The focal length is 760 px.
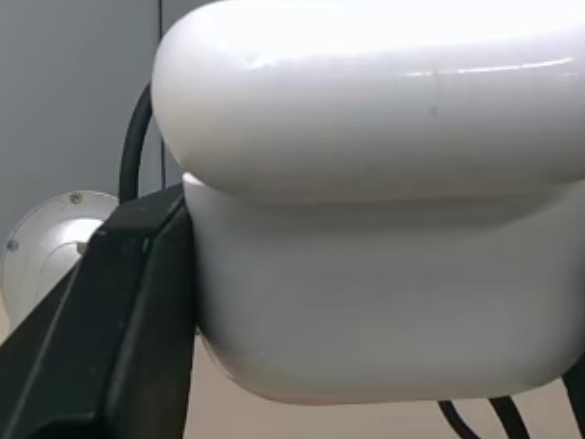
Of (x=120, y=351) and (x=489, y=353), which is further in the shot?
(x=489, y=353)

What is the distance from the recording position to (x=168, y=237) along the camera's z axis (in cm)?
8.3

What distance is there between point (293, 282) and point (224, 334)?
11mm

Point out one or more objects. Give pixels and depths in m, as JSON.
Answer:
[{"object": "white case", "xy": [399, 195], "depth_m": 0.078}]

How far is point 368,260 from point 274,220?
0.038ft

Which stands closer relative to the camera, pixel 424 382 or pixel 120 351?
pixel 120 351

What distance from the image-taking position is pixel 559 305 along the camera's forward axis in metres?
0.09

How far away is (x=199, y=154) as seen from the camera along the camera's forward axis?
0.07m

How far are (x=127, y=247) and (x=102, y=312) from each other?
1.1 centimetres

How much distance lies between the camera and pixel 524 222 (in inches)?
3.27

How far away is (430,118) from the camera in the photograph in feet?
0.23

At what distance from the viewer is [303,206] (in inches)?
3.27

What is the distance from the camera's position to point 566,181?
0.252ft

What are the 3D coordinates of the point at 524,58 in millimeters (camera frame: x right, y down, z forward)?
(22, -15, 71)

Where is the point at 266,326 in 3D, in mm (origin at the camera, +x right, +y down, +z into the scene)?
(-3, 12, 89)

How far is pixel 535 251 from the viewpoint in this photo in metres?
0.08

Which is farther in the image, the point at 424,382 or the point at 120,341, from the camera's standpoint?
the point at 424,382
